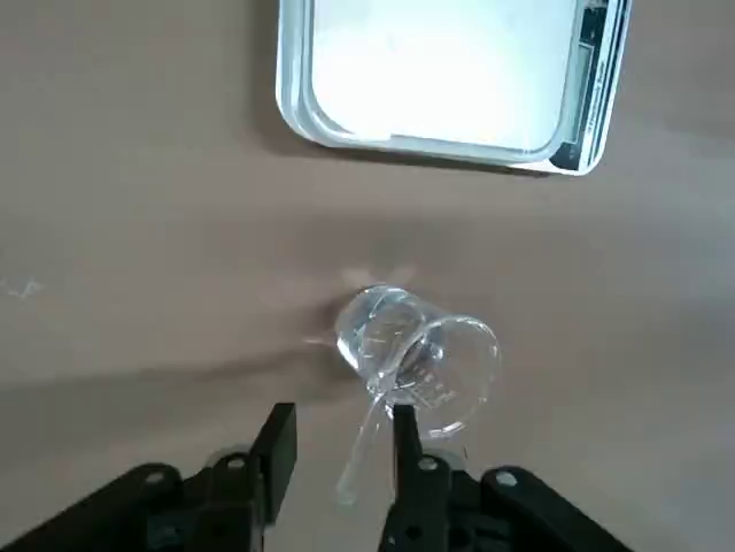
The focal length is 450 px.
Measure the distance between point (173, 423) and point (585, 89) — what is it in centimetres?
29.0

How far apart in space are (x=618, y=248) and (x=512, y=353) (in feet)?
0.38

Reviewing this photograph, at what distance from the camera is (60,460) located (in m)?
0.20

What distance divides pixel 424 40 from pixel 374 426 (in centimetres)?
20.7

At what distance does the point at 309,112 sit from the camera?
0.18m

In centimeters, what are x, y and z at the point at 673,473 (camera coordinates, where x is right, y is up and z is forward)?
(29.6, -18.5, 42.9)

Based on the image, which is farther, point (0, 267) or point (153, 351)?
point (153, 351)

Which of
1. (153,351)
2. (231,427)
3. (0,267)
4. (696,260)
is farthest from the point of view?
(696,260)

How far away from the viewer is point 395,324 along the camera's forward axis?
0.709ft

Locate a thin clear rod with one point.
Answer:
(365,443)

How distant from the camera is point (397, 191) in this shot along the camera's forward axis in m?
0.24

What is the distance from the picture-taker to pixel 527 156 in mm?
234

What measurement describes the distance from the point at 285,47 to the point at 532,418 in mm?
291

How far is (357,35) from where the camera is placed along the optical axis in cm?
18.2

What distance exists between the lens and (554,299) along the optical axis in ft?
1.02

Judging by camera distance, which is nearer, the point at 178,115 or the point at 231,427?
the point at 178,115

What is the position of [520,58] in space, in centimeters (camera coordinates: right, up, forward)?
(7.4, 11.0, 21.6)

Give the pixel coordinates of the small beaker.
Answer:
[404,346]

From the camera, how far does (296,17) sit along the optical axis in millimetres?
173
